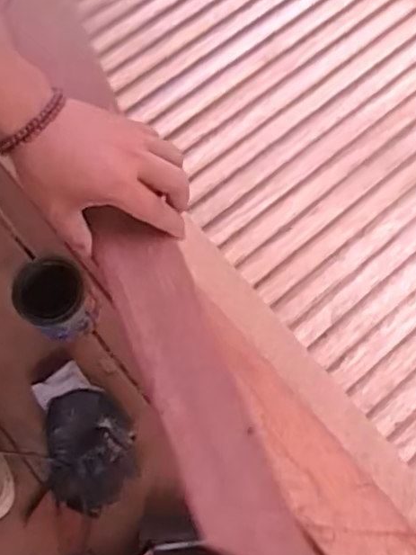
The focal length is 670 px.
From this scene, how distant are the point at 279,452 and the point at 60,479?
23.28 inches

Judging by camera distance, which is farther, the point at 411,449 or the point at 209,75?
the point at 209,75

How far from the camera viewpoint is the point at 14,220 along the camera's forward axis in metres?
1.19

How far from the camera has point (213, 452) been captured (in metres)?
0.51

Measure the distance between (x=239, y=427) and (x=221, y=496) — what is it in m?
0.05

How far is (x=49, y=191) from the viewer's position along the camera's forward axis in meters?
0.48

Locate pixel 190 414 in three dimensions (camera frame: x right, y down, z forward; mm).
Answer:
(-12, 100, 511)

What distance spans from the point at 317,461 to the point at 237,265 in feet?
0.63

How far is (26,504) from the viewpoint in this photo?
3.446 ft

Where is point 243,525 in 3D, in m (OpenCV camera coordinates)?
(0.026, 0.174, 0.494)

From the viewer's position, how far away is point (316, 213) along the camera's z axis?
0.66m

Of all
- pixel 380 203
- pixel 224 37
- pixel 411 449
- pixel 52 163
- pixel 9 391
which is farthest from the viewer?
pixel 9 391

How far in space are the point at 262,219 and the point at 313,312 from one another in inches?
4.10

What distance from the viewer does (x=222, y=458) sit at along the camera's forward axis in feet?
1.66

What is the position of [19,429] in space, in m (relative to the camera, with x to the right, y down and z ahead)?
(-0.287, 0.229, 1.073)

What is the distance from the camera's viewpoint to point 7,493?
103.4 centimetres

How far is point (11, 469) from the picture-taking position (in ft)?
3.42

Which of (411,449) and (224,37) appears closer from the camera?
(411,449)

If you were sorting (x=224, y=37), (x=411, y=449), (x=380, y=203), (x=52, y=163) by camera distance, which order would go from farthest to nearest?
(x=224, y=37) → (x=380, y=203) → (x=411, y=449) → (x=52, y=163)

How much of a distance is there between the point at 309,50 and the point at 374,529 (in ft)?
1.58

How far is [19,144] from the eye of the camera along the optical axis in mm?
465

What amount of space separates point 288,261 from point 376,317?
0.10 meters

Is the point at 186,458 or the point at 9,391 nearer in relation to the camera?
the point at 186,458
